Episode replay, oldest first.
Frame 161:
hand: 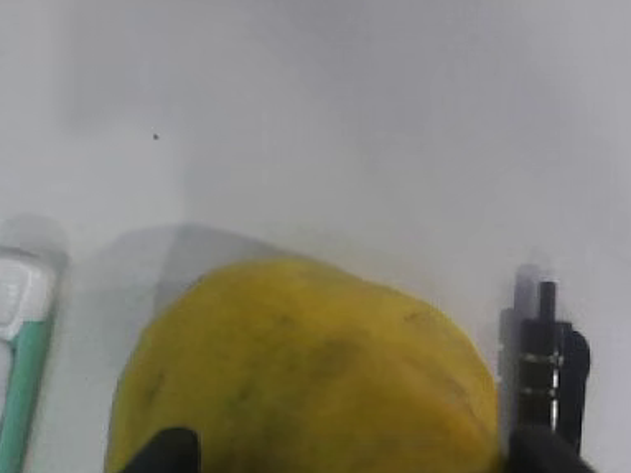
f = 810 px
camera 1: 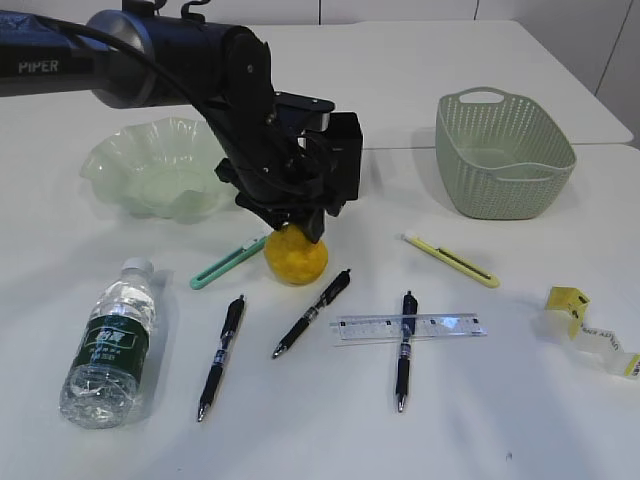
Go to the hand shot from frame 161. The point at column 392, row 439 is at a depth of 104 millimeters.
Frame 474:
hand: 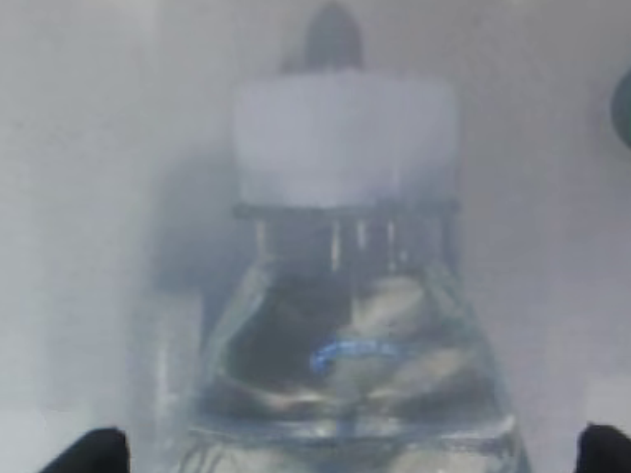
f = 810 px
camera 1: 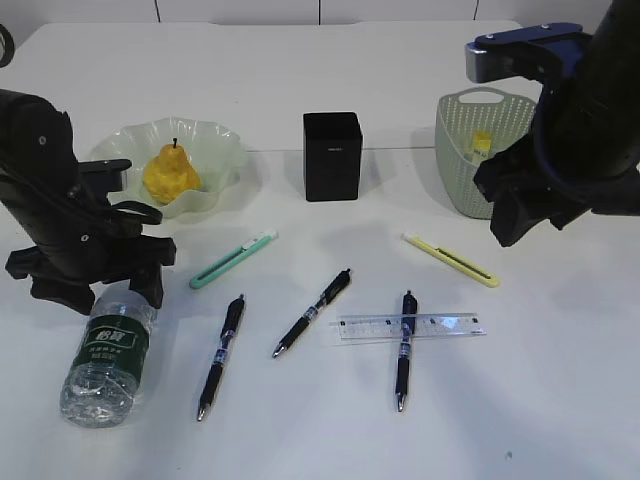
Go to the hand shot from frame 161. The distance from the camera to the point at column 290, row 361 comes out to 120 millimeters.
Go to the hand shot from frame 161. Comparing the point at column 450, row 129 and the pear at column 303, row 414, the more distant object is the point at column 450, row 129.
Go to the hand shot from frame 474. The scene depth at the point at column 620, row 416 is 155 millimeters.
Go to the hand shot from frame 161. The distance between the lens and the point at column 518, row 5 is 190 millimeters.
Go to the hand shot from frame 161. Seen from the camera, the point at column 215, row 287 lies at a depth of 143 millimeters.
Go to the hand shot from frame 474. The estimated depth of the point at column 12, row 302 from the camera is 146 millimeters.
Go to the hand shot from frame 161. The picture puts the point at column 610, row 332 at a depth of 189 millimeters.
